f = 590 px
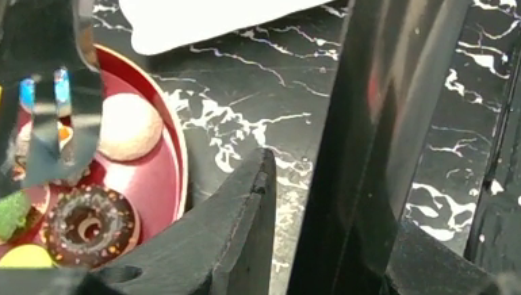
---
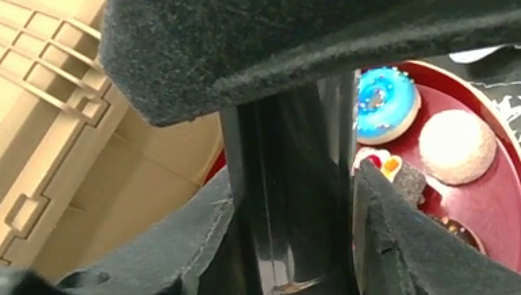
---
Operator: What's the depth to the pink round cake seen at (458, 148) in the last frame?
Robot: 0.418 m
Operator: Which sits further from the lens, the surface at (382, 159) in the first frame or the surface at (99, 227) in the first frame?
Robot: the surface at (99, 227) in the first frame
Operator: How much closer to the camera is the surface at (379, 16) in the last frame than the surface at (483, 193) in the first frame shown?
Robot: 0.415 m
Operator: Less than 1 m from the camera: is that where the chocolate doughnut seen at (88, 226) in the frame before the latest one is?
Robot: yes
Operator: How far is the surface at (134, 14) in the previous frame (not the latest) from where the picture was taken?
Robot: 0.551 m
